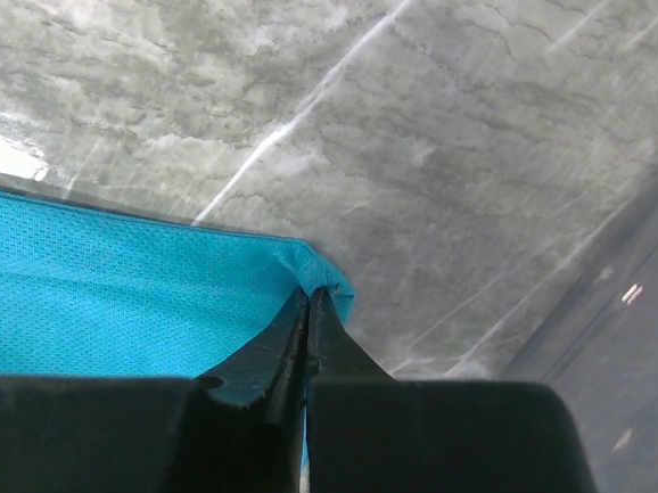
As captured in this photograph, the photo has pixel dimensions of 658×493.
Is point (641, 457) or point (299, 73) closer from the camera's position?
point (299, 73)

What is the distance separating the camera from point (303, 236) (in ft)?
0.464

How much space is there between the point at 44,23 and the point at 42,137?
27 mm

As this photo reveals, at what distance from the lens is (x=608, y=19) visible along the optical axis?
13.1 centimetres

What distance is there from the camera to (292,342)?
99 millimetres

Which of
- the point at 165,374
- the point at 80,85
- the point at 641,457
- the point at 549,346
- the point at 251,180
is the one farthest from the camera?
the point at 641,457

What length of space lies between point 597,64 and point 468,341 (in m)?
0.106

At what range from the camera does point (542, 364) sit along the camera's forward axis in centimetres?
19.5

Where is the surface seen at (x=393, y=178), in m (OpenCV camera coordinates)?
(0.020, -0.021, 0.139)

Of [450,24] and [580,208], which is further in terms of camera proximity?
[580,208]

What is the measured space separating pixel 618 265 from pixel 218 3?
0.172m

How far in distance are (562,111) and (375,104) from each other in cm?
6.3

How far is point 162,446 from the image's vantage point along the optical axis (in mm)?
31

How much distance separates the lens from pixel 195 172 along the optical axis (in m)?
0.125

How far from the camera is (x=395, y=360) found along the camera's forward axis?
174 millimetres

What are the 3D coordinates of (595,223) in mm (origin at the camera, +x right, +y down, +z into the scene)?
(99, -8, 165)

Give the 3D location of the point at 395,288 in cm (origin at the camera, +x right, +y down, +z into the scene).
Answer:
(2.4, 1.5, 15.9)

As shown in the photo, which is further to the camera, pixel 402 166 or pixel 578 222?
pixel 578 222

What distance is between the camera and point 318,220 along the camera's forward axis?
140mm

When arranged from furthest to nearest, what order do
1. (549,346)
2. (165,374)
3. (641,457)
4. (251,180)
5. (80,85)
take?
(641,457) > (549,346) > (165,374) > (251,180) > (80,85)

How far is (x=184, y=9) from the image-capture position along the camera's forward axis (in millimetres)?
107

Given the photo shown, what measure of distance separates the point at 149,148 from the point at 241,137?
0.025 metres

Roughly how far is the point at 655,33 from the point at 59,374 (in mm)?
218
